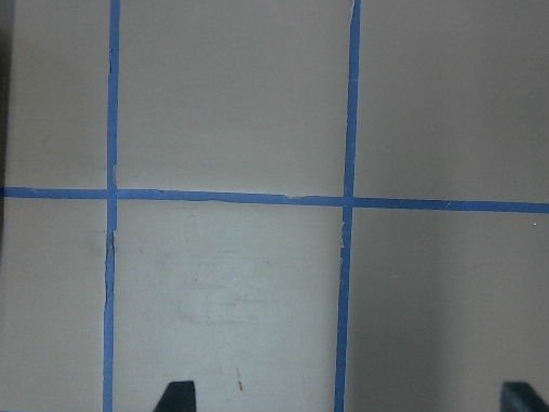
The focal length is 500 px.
1. Say how far point (262, 102) is from point (304, 52). Answer in meters. Format: JSON
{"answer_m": 0.065}
2. Give the depth of point (304, 52) relative to the camera. Answer in meters. Format: JSON
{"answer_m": 0.500}
3. Depth reading at point (411, 147)? Answer in meters. Format: JSON
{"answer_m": 0.495}
4. How far away does point (262, 102) sit from the point where this was shot? Answer in meters. Format: JSON
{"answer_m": 0.505}
5. Could you estimate how far point (460, 63) is from the camera? Answer in meters. Format: JSON
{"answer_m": 0.487}
